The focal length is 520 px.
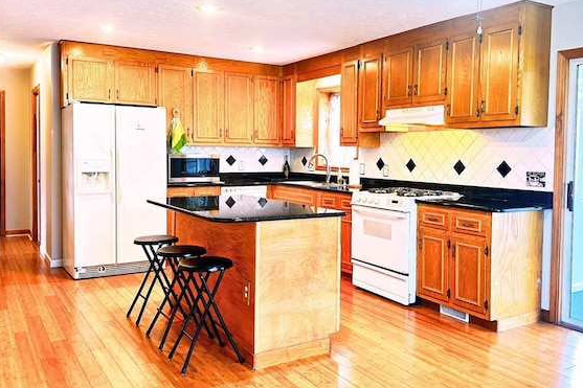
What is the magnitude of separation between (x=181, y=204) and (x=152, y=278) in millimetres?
1792

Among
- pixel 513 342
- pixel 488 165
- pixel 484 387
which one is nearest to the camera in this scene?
pixel 484 387

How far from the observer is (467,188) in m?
4.59

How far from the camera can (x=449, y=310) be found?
407 centimetres

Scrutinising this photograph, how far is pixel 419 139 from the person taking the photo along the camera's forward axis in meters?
5.07

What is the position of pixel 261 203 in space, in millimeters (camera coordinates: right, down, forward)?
(-220, 68, 3712)

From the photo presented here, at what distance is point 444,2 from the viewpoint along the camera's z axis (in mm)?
3812

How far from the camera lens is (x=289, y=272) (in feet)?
10.2

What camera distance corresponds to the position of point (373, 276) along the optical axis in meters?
4.61

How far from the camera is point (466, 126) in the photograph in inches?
166

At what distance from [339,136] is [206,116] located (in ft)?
5.25

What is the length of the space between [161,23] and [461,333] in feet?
11.4

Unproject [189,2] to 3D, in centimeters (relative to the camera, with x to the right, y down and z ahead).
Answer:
(-76, -144, 382)

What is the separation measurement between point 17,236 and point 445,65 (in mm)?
6242

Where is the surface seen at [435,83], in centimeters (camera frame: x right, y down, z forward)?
(124, -95, 444)

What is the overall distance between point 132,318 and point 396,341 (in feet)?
6.33

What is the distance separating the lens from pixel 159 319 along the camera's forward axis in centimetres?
383

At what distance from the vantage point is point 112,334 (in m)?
3.52

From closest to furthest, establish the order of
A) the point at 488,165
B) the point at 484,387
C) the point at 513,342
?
the point at 484,387 < the point at 513,342 < the point at 488,165

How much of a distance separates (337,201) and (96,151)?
2464mm

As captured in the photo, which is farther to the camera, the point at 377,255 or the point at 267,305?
the point at 377,255

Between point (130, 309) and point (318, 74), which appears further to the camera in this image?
point (318, 74)

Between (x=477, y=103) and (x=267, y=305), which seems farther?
(x=477, y=103)
